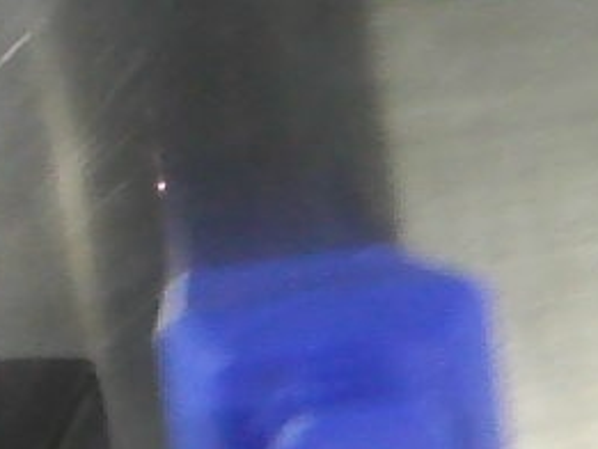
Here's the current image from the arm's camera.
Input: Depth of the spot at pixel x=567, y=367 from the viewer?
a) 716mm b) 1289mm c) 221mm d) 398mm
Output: c
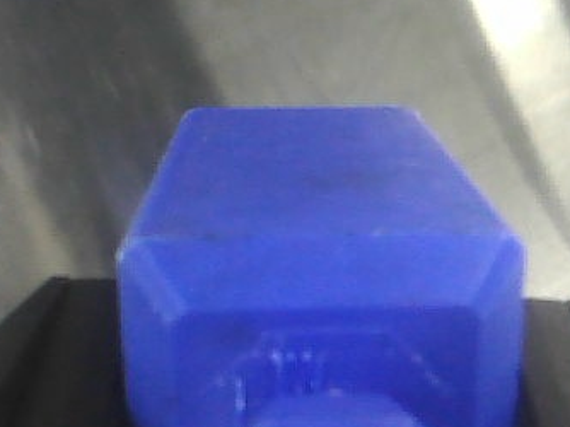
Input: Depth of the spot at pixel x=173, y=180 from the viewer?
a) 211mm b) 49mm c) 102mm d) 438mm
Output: c
